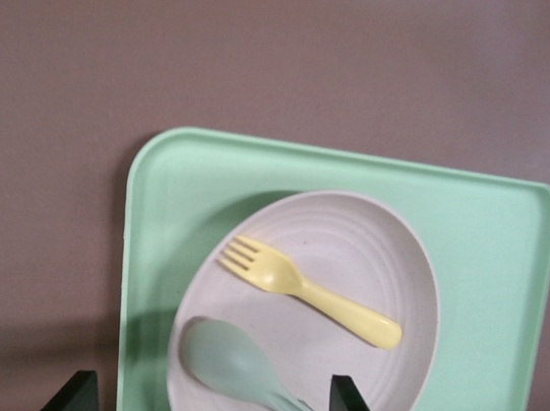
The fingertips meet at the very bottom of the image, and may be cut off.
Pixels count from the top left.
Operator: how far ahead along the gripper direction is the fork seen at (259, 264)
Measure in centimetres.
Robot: 7.4 cm
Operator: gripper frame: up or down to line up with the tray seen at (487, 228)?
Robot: up
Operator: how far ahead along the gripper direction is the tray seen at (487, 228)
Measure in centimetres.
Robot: 15.8 cm
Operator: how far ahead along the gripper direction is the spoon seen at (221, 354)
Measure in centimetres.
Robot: 6.1 cm
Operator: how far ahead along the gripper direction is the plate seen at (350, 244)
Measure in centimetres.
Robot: 9.6 cm
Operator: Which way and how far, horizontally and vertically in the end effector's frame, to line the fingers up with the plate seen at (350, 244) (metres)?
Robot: right: 0.082 m; up: 0.056 m
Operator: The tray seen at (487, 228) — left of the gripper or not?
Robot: no
